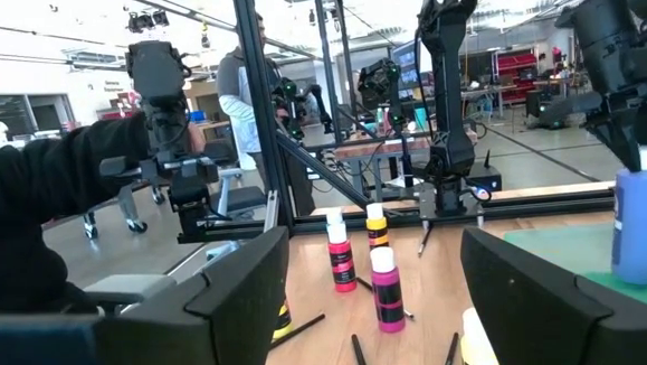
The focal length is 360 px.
<question>If the picture loses rows of pixels from its top, does the bottle at (643, 187) outlast the white cap at (382, 254)?</question>
<answer>no</answer>
<question>Horizontally speaking, is the white cap at (382, 254) between the bottle at (643, 187) and the right edge of the image?</question>
<answer>no</answer>
<question>From the camera's view, which of the two is not the rightmost: the white cap at (382, 254) or the bottle at (643, 187)?</question>
<answer>the white cap</answer>
